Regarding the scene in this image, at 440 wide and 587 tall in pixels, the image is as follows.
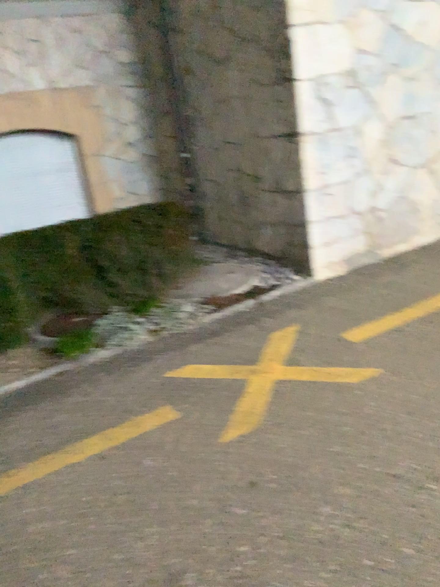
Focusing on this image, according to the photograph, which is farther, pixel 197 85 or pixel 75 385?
pixel 197 85

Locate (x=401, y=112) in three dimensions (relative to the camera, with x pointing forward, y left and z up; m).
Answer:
(3.95, -1.48, 1.42)

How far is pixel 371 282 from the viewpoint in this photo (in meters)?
3.93

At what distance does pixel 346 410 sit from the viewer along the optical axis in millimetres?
2377

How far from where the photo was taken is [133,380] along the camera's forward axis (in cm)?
300

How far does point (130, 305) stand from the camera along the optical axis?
156 inches

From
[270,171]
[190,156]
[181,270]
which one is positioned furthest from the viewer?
[190,156]

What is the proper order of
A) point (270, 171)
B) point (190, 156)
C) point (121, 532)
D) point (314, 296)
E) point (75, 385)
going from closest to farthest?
1. point (121, 532)
2. point (75, 385)
3. point (314, 296)
4. point (270, 171)
5. point (190, 156)

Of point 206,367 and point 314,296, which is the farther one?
point 314,296

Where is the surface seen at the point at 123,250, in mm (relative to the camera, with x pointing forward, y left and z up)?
(4352, 853, 332)

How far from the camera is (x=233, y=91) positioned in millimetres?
4008

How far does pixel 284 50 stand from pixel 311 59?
346mm

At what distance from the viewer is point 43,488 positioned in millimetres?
2197

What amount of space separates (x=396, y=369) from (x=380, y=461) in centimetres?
78

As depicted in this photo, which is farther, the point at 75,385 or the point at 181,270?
the point at 181,270

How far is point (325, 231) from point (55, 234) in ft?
7.56

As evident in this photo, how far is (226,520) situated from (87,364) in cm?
169

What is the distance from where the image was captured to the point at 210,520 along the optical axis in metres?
1.87

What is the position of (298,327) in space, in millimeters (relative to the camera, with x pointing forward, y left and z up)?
(3234, -526, -272)

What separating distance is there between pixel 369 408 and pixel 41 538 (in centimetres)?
156

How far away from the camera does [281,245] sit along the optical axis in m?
4.28

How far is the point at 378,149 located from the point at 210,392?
250cm

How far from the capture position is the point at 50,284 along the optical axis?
153 inches
